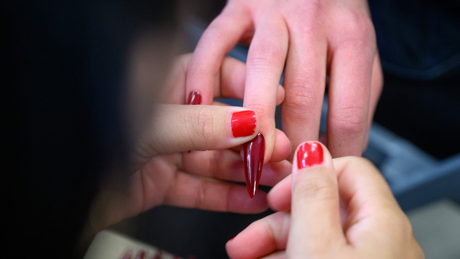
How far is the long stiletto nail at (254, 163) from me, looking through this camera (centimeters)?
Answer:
About 16.8 cm
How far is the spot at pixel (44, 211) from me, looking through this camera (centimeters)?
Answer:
About 11.2 cm
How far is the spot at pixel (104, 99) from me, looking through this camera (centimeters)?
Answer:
About 11.8 cm
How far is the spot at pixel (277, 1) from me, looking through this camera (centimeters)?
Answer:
About 22.8 cm
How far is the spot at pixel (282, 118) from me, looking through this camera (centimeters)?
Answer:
About 20.1 cm
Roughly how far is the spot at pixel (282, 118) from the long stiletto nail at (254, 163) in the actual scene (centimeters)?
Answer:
About 4.2 cm
